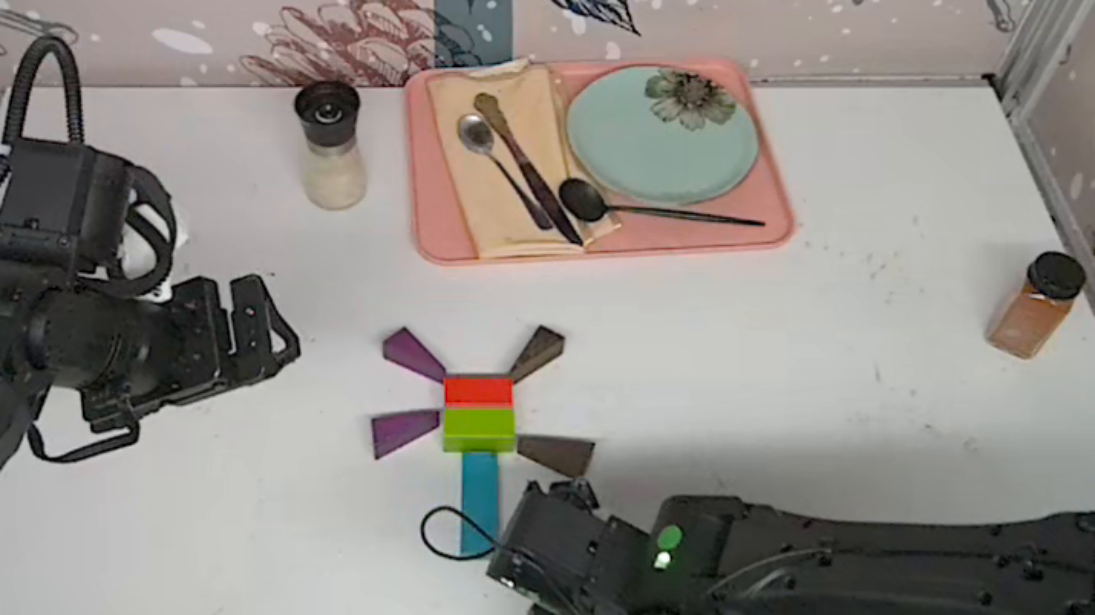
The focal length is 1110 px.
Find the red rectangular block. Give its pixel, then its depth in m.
(458, 392), 0.966 m
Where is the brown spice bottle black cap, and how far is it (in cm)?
(1025, 326), 97.6 cm
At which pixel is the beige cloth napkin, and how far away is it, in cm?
(498, 221), 110.6 cm
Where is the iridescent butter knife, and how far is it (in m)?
(564, 224), 1.106 m
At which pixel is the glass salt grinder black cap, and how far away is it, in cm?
(336, 179), 110.6 cm
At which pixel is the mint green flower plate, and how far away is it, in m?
(634, 135), 1.174 m
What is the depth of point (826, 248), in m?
1.09
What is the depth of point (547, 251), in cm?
107.1
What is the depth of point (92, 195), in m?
0.59
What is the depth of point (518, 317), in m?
1.04
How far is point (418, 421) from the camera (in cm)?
96.2
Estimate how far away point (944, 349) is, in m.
1.02
